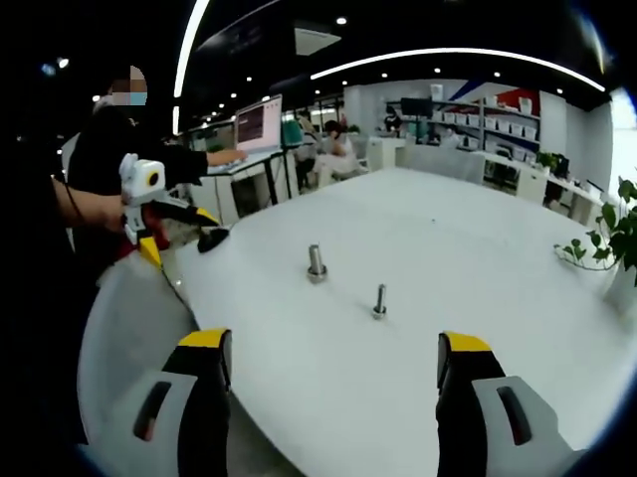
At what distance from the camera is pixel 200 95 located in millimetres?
3255

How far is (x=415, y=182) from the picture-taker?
872 mm

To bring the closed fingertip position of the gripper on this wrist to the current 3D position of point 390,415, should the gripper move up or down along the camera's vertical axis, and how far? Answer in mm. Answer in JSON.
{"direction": "down", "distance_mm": 121}

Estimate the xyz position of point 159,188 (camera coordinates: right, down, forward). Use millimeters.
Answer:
(-275, -91, 262)

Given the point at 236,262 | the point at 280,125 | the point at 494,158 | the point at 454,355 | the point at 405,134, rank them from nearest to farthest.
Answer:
the point at 454,355 → the point at 236,262 → the point at 280,125 → the point at 494,158 → the point at 405,134

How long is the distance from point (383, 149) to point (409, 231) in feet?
9.167

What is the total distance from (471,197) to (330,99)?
509.9 cm

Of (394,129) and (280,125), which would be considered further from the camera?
(394,129)

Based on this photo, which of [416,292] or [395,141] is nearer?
[416,292]

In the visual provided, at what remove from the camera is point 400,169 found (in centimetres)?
111.5

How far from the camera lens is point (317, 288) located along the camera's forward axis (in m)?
0.352

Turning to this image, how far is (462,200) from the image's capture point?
0.659 m

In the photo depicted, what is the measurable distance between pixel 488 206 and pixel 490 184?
12.532 ft

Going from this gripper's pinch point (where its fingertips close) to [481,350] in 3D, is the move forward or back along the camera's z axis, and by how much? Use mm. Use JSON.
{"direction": "back", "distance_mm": 53}

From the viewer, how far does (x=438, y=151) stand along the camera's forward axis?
3.313ft

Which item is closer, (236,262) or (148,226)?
(148,226)

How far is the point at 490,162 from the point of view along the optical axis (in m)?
2.985

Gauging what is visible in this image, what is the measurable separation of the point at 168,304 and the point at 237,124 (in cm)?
95.7

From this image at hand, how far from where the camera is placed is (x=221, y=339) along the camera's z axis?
0.089m

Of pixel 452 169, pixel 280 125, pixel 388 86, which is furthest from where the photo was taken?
pixel 388 86

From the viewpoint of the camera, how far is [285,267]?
412 mm

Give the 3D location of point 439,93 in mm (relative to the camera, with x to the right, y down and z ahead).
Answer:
(2448, -3229, 3214)

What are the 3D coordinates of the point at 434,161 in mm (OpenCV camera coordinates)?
(624, -472, 1038)

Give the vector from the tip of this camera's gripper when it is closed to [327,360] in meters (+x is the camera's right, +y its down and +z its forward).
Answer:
(-0.001, 0.084, 0.109)

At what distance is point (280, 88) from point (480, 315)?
2855 mm

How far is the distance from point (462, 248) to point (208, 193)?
7.322ft

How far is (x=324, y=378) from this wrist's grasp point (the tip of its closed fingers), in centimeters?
13.0
